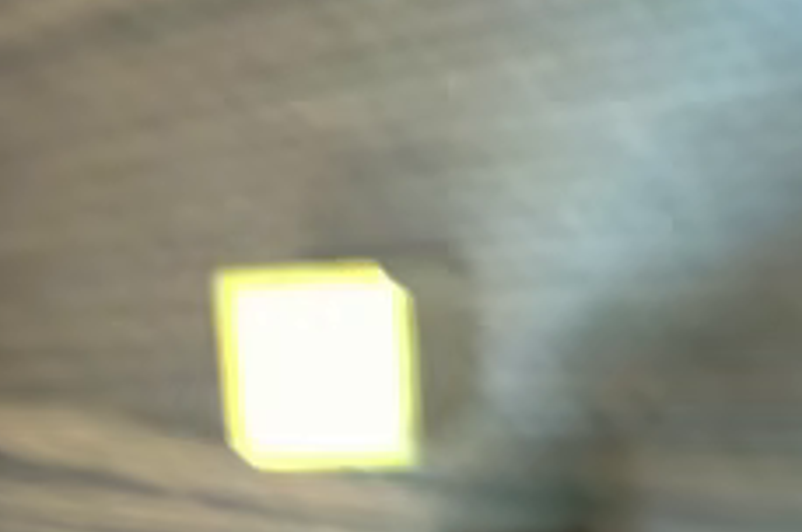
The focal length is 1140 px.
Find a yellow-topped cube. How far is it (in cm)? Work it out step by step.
Position in the image: (313, 320)
Edge pixels: (314, 263), (320, 466)
Apparent size = √((320 − 314)² + (466 − 263)²) = 203 px
Real size ≈ 3.2 cm
Depth = focal length × real size / apparent size = 1140 × 3.2 / 203 = 18.0 cm
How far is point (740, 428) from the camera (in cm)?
18.6
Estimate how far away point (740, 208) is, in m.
0.184
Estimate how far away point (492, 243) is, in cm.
19.8
